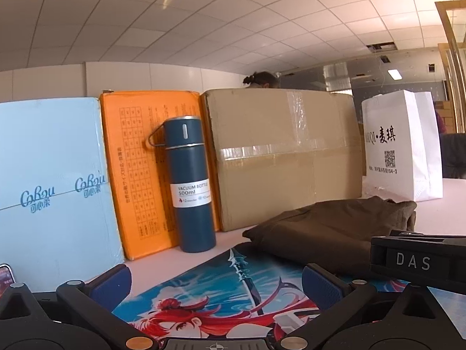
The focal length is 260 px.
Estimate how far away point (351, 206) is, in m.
0.422
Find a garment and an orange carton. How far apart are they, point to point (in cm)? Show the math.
Garment: pixel (332, 234), depth ≈ 32.9 cm
Orange carton: pixel (143, 177), depth ≈ 44.1 cm
Gap across the image ≈ 29.6 cm
Depth gap = 44.1 − 32.9 = 11.2 cm
Total distance = √(gap across the image² + depth gap²) = √(29.6² + 11.2²) = 31.6 cm
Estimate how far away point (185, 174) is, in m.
0.420
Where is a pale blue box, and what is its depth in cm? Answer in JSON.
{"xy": [19, 185], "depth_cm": 27.7}
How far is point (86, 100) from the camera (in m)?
0.355
